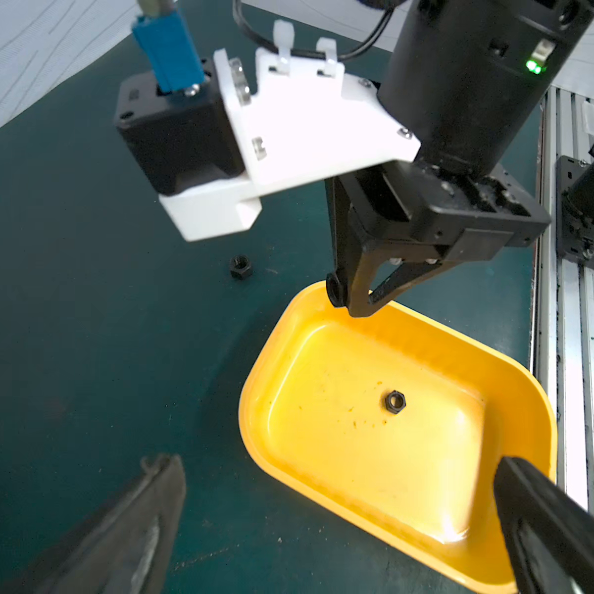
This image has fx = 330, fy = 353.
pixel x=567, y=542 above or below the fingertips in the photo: below
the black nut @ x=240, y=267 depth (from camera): 0.376 metres
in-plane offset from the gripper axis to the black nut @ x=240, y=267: left by 0.111 metres, down by 0.063 metres
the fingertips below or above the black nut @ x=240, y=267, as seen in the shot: below
